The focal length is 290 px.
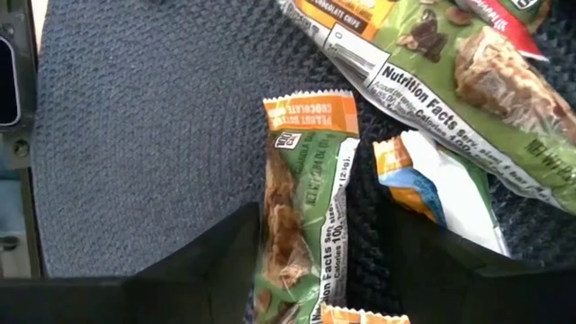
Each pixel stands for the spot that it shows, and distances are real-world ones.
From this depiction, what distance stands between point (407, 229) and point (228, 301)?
0.05 meters

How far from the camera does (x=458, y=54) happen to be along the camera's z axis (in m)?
0.08

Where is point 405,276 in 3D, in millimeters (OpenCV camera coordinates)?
(34, 33, 85)

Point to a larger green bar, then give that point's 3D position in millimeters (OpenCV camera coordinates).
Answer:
(450,62), at (43, -27, 78)

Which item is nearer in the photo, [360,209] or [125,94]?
[360,209]

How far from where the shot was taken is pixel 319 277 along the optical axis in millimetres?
90

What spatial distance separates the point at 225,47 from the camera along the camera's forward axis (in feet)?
0.38

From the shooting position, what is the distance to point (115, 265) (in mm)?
133

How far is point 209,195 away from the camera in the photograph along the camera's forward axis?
0.393 ft

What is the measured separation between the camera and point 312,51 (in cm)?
10.7

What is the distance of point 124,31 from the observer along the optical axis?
126mm

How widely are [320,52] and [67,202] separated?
13.5cm

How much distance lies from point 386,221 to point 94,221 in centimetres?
12.9

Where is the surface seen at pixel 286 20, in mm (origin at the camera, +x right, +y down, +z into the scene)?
(-1, -53, 108)

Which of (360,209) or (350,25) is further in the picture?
(360,209)

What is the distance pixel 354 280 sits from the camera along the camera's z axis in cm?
10.7

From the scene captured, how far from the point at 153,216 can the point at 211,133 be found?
0.05 metres
